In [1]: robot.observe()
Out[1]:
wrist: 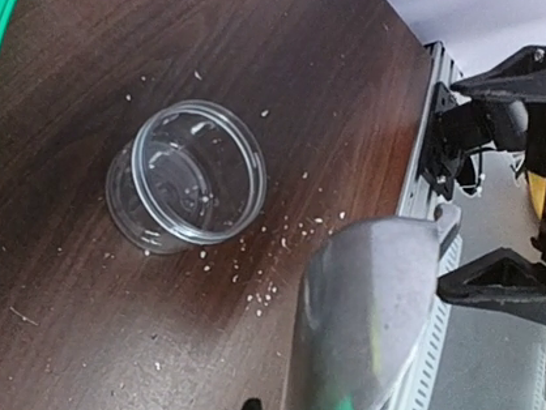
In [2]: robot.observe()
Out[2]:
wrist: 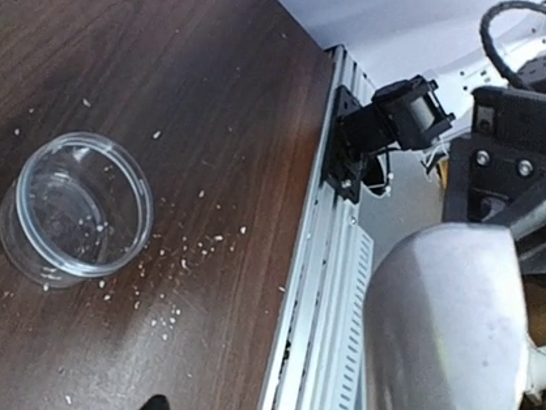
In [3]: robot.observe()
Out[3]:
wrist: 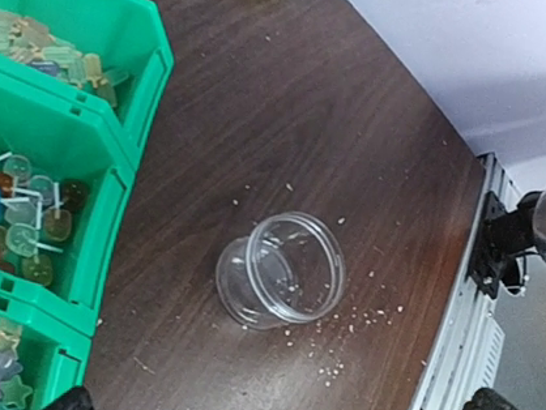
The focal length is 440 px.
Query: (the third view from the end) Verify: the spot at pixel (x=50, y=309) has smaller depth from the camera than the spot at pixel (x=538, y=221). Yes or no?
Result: yes
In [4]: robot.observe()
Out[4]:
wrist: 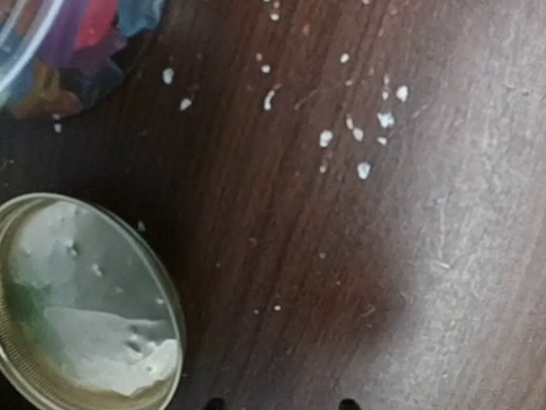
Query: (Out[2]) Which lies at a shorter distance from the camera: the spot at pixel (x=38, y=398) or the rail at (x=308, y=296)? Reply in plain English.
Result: The spot at pixel (x=38, y=398) is in front.
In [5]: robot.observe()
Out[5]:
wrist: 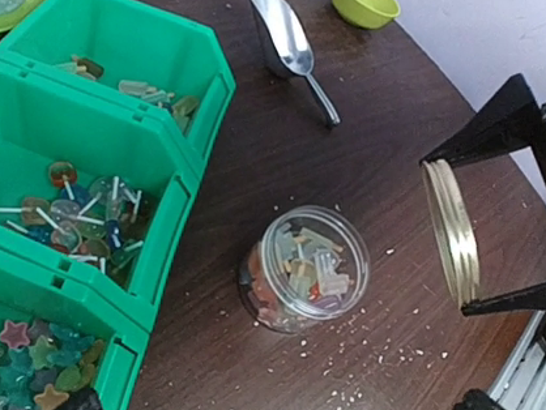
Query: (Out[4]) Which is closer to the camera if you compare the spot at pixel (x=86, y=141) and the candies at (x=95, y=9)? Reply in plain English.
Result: The candies at (x=95, y=9) is in front.
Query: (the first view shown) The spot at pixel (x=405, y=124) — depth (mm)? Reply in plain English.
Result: 526mm.
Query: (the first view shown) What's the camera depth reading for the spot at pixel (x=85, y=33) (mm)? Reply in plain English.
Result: Somewhere near 280mm.
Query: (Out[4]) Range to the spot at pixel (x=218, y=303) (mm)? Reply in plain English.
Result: The camera is 130mm from the spot at pixel (x=218, y=303).
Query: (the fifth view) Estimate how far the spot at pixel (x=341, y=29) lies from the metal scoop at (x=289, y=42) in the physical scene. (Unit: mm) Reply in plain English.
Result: About 188mm, straight-line.
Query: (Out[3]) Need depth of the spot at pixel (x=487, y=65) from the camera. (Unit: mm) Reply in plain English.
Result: Approximately 664mm.
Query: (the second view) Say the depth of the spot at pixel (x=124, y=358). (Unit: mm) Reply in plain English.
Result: Close to 277mm.
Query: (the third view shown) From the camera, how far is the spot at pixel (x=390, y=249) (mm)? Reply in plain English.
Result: Depth: 482mm.
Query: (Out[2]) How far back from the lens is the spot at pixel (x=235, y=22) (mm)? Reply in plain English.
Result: I'd say 511mm.
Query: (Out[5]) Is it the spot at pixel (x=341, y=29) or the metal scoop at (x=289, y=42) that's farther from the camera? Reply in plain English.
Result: I think the spot at pixel (x=341, y=29).
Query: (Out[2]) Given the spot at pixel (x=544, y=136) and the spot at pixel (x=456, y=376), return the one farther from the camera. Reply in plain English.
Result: It's the spot at pixel (x=544, y=136).
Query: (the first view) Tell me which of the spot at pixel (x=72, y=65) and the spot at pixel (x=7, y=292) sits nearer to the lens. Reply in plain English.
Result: The spot at pixel (x=7, y=292) is in front.
